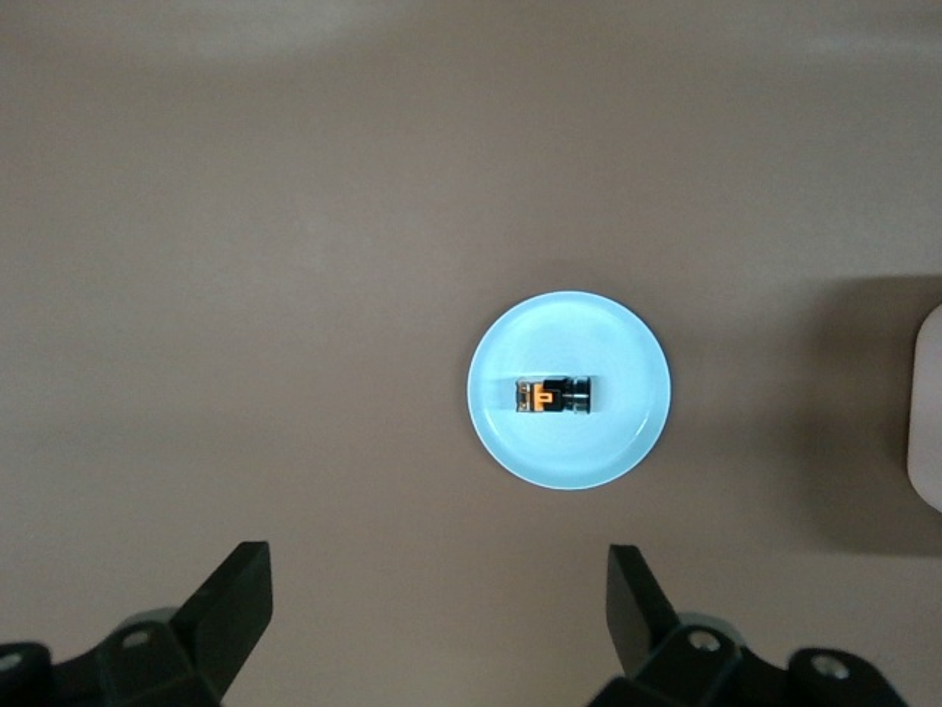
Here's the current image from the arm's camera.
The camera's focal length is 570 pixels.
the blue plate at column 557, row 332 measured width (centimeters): 18.5
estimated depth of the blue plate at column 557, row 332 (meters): 0.533
